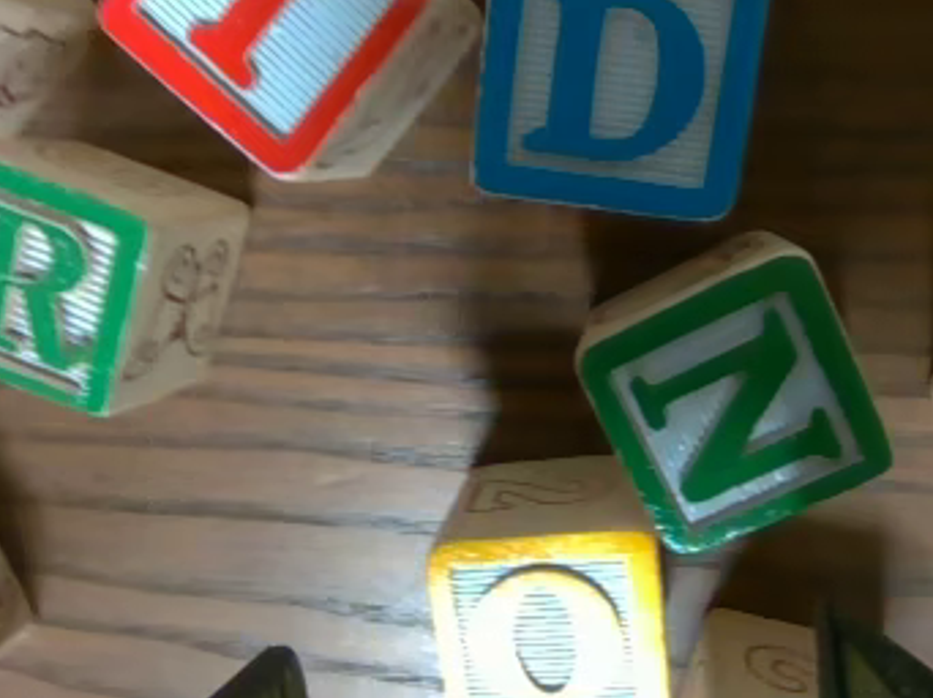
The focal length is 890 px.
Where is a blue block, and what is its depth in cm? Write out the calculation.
Location: (628, 9)
Edges: (485, 51), (756, 83)
Span in pixels = √((756 − 485)² + (83 − 51)²) = 273 px
Actual span ≈ 3.0 cm
Depth = focal length × actual span / span in pixels = 890 × 3.0 / 273 = 9.8 cm
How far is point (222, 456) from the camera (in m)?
0.146
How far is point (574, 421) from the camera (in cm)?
13.8
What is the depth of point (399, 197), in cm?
13.3
